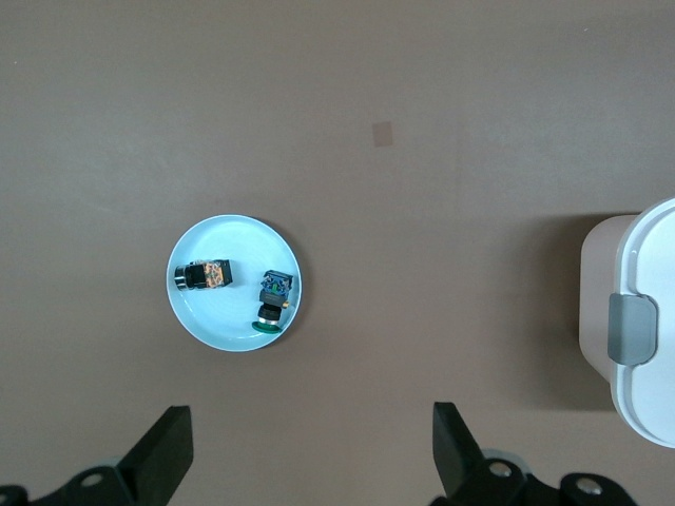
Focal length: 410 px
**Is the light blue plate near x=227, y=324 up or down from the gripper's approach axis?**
Move the gripper down.

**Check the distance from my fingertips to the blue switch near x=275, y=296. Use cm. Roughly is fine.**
My estimate: 37 centimeters.

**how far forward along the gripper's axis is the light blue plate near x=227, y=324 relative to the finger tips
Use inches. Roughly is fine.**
About 16 inches along the axis.

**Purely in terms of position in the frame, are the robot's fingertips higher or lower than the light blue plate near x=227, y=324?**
The robot's fingertips are lower in the frame.

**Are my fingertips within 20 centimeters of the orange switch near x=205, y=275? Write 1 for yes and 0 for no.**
0

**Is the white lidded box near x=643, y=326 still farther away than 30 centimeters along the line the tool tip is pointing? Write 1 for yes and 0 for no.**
0

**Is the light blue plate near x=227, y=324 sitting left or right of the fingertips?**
For the light blue plate near x=227, y=324, it's left.

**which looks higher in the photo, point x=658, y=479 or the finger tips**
In the photo, the finger tips appear higher than point x=658, y=479.

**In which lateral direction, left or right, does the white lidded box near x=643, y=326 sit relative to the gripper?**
Right, as far as I can tell.

